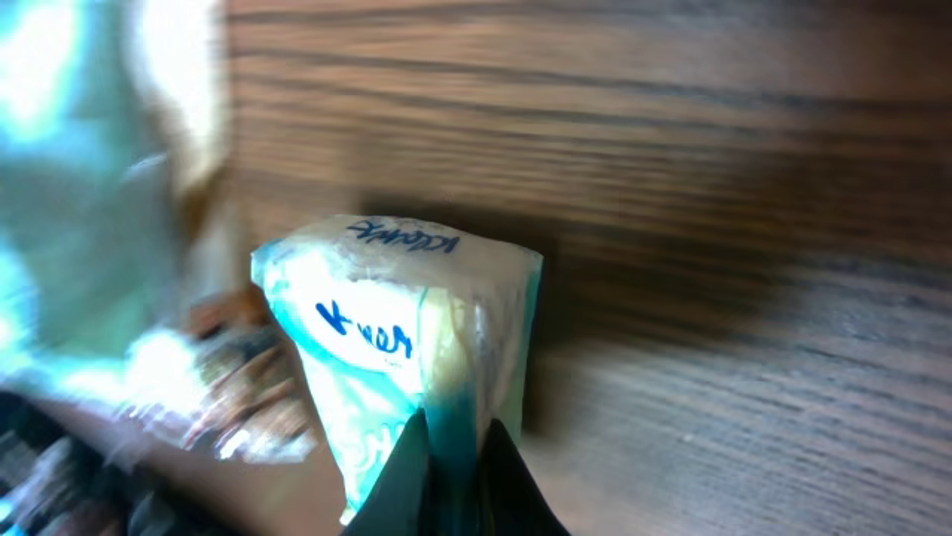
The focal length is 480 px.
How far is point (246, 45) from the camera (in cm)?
10.3
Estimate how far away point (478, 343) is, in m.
0.08
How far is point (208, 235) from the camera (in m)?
0.14
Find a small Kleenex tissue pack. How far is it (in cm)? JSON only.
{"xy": [402, 295], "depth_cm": 7.9}
